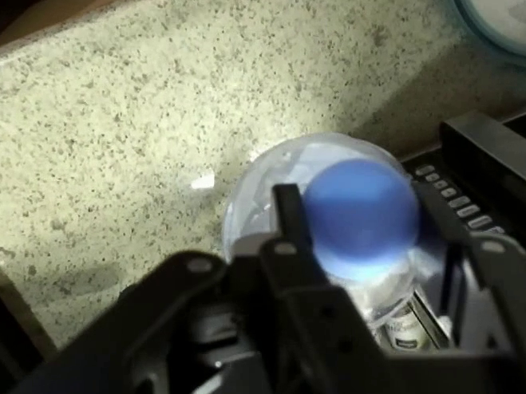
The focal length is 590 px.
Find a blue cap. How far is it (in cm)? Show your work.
Location: (361, 202)
Opposite edges: (352, 160), (375, 275)
Apparent size = √((375 - 352)² + (275 - 160)²) = 117 px
Physical size ≈ 3.3 cm
Distance = focal length · physical size / apparent size = 590 · 3.3 / 117 = 16.6 cm
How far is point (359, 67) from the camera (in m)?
0.560
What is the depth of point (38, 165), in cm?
54.3
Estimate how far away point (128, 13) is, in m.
0.503
